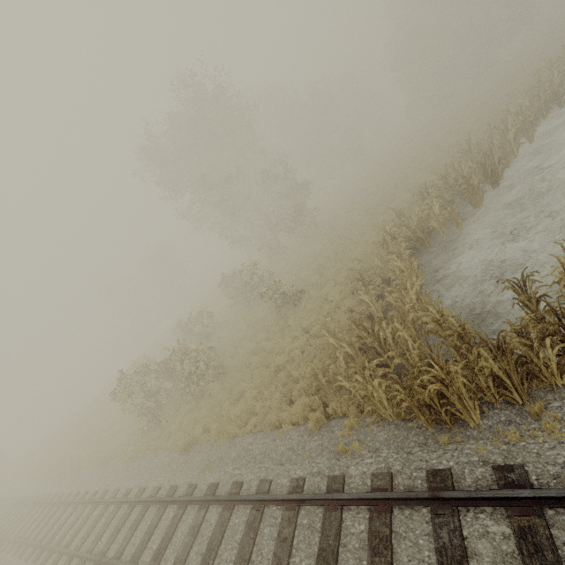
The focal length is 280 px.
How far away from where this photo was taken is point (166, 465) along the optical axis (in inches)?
427

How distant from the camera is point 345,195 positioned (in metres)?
32.4

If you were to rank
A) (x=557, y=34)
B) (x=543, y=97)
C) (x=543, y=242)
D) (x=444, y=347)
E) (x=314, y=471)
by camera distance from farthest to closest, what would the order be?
(x=557, y=34) → (x=543, y=97) → (x=543, y=242) → (x=444, y=347) → (x=314, y=471)

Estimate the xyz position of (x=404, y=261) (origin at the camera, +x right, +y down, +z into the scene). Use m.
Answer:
(4.48, -0.76, 10.35)

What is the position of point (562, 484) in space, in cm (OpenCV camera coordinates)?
(384, 276, 387)

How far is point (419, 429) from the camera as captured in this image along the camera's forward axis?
5848 millimetres

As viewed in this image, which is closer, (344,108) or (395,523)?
(395,523)

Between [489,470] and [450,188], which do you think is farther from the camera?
[450,188]

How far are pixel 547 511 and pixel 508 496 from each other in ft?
1.42

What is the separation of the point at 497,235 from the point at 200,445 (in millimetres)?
13515

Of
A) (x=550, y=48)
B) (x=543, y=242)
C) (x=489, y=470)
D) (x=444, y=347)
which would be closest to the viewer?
(x=489, y=470)

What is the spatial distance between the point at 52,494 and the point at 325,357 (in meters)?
17.5

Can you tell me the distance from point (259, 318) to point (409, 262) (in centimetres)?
1019

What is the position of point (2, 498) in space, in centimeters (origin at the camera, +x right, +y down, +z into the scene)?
(-2093, 1612, 2109)

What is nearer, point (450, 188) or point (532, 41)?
point (450, 188)

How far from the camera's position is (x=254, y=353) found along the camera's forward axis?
1408cm

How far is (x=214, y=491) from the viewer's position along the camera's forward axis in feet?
25.8

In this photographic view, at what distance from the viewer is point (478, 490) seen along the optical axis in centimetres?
418

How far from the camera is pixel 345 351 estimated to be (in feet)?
30.7
